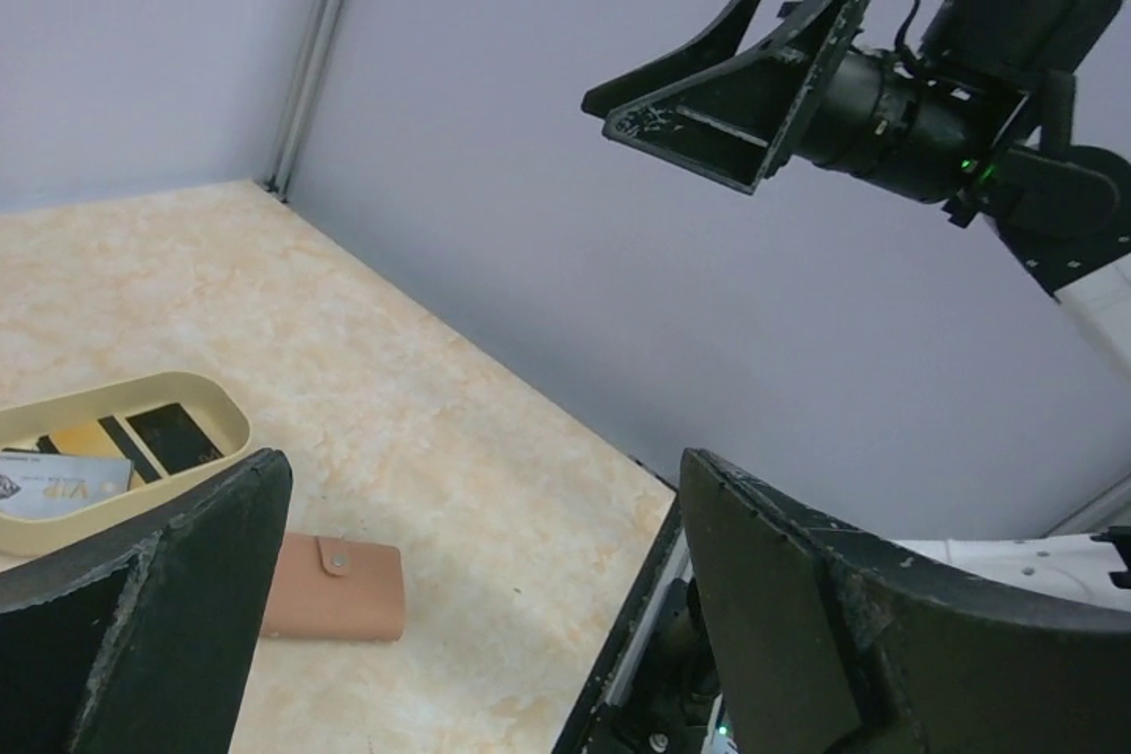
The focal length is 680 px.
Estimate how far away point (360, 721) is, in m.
0.44
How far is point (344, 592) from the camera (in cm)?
48.2
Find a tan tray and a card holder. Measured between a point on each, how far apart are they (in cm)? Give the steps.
Tan tray: pixel (11, 428), depth: about 47.0 cm
Card holder: pixel (340, 596), depth: about 47.9 cm
Gap across the image: about 25.8 cm
Depth gap = 47.9 - 47.0 = 0.9 cm
Distance = sqrt(gap across the image^2 + depth gap^2) = sqrt(25.8^2 + 0.9^2) = 25.8 cm
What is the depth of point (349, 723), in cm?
43.8
